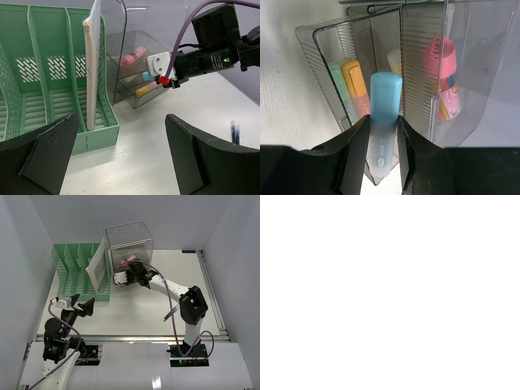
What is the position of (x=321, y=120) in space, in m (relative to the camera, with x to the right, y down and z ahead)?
(-0.113, 0.034, 0.259)

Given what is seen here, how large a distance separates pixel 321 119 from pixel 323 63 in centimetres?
15.5

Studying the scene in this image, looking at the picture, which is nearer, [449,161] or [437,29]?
[449,161]

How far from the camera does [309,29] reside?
0.119m

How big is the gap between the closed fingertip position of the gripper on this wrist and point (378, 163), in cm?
4.5

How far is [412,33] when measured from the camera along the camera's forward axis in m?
0.157

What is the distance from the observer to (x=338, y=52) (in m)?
0.237

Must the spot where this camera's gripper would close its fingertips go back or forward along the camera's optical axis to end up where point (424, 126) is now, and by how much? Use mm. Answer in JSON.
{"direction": "forward", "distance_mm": 46}

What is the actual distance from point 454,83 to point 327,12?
7.55 inches

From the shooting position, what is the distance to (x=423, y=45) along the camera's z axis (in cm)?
15.5

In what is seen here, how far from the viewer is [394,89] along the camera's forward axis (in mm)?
120

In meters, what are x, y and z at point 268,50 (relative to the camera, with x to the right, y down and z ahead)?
(-0.138, -0.057, 0.179)

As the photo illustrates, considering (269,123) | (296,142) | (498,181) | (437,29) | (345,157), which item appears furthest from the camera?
(296,142)

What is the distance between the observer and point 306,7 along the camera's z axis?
0.624 feet

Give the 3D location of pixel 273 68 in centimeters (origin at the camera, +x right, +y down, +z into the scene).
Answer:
(-14.0, -3.8, 18.8)

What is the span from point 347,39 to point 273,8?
9.3 cm

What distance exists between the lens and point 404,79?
7.65 inches

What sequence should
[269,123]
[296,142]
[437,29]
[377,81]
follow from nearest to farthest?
[377,81]
[437,29]
[269,123]
[296,142]

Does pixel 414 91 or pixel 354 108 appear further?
pixel 354 108

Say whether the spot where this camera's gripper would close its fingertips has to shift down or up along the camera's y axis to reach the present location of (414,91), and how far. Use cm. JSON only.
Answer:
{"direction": "up", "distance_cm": 2.6}

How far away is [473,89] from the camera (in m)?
0.321

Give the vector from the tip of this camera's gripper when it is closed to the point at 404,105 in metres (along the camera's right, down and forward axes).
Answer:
(0.025, -0.009, 0.065)

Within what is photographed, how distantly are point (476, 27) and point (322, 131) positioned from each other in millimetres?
316

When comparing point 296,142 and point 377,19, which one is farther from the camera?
point 296,142

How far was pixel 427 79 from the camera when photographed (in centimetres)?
16.7

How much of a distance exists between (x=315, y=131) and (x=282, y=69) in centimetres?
11.1

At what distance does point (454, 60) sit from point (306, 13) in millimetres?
185
